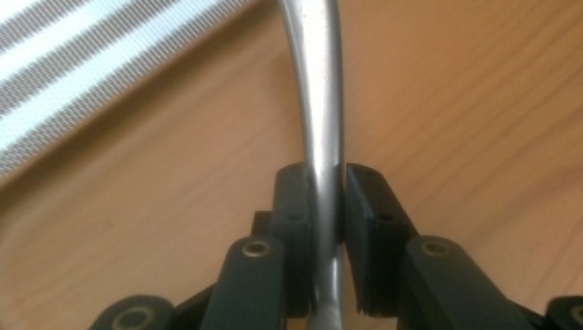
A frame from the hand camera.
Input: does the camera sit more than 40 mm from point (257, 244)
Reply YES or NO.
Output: YES
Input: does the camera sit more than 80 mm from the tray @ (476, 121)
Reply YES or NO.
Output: YES
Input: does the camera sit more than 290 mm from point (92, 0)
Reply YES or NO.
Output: NO
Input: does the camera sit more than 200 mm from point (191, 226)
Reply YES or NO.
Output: NO
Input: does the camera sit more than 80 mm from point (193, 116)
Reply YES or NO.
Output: YES
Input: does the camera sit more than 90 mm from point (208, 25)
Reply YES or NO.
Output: YES
